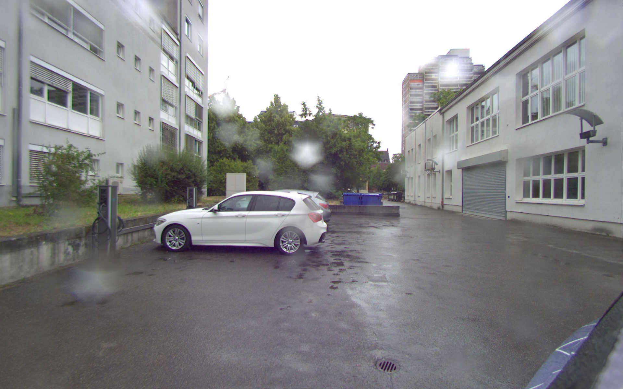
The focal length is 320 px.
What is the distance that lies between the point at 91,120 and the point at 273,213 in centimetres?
1260

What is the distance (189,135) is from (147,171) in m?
15.3

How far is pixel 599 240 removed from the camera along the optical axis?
31.4ft

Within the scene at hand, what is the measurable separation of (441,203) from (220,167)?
19.7 metres

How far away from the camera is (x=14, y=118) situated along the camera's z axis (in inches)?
427

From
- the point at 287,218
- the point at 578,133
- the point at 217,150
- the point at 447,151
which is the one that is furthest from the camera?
the point at 217,150

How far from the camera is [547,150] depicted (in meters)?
14.3

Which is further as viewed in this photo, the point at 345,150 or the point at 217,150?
the point at 217,150

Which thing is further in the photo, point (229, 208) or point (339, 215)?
point (339, 215)

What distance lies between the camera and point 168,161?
532 inches

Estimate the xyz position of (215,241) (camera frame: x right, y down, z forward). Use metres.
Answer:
(-2.13, 1.14, 7.49)

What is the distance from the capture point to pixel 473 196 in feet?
72.8

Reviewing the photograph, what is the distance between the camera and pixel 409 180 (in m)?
42.9

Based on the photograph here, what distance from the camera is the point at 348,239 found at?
32.4 feet

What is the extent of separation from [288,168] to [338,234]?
16.5 meters

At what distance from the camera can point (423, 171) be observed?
35273 mm

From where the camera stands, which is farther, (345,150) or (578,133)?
(345,150)

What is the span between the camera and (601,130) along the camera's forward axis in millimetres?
11319

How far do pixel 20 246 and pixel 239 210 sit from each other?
386 cm

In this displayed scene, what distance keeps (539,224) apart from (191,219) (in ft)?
48.1

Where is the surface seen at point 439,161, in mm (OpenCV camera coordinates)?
(12852, -2698, 31272)

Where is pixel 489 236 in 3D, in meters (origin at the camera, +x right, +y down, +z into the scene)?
(6.02, 1.45, 10.65)

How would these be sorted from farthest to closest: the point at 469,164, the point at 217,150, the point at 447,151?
the point at 217,150
the point at 447,151
the point at 469,164
